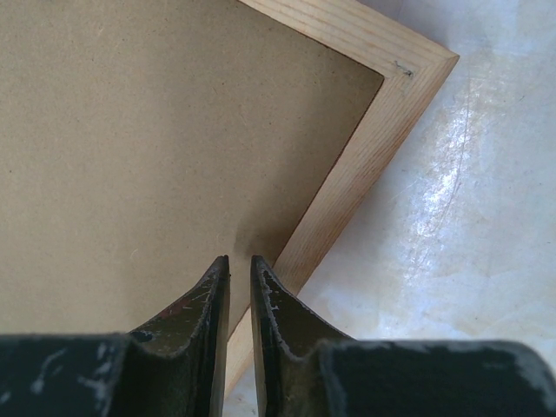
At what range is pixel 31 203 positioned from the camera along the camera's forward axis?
17.7cm

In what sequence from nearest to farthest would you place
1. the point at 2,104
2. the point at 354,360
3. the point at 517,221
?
1. the point at 354,360
2. the point at 517,221
3. the point at 2,104

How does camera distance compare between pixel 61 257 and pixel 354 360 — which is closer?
pixel 354 360

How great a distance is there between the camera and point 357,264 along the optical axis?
158 mm

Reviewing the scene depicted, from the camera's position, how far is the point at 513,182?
0.426ft

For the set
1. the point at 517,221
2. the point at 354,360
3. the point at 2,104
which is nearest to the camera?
the point at 354,360

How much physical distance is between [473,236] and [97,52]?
154 millimetres

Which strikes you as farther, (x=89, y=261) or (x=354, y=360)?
(x=89, y=261)

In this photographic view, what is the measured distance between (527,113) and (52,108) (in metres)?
0.174

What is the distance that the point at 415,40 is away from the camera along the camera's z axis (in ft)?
0.338

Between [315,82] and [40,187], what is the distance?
0.138 meters

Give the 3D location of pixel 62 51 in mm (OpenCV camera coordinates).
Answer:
(-83, -60, 138)

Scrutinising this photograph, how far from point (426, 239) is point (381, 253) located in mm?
18

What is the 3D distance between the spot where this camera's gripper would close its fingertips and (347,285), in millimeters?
48

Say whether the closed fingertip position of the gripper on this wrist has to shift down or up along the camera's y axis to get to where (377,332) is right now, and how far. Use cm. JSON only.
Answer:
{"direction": "down", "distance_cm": 3.4}

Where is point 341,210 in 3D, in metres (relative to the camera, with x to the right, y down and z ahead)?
(0.022, 0.001, 0.133)

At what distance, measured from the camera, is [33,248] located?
0.191 metres

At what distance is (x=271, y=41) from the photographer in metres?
0.119

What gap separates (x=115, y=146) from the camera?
151mm

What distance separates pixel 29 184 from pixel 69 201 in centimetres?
2.2

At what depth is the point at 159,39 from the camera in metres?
0.128

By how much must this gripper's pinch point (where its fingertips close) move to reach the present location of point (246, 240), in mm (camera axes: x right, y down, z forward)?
(2, -8, 6)

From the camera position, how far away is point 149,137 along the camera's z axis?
145 millimetres

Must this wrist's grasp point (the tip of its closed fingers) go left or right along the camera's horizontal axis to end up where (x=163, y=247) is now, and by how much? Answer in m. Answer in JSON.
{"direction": "left", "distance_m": 0.037}

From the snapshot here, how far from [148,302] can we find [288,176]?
0.337ft

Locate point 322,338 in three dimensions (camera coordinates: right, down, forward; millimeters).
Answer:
(9, 25, 74)

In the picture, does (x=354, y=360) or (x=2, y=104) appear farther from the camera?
(x=2, y=104)
